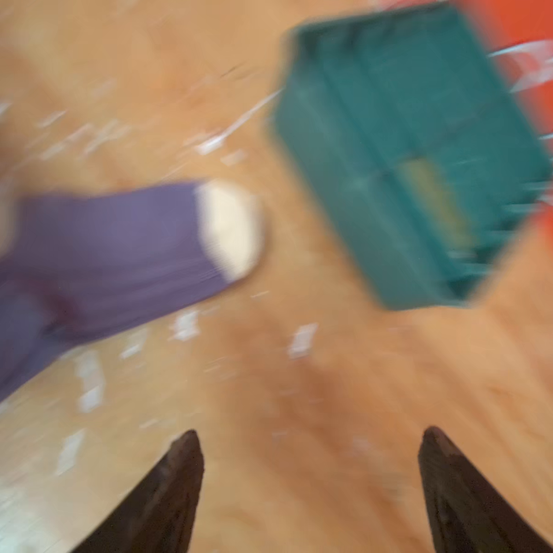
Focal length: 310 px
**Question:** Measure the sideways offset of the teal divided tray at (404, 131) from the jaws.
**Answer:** 9.5 cm to the right

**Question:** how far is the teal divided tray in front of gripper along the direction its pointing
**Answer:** 26.7 cm

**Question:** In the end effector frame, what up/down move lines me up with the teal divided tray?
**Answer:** 6.2 cm up

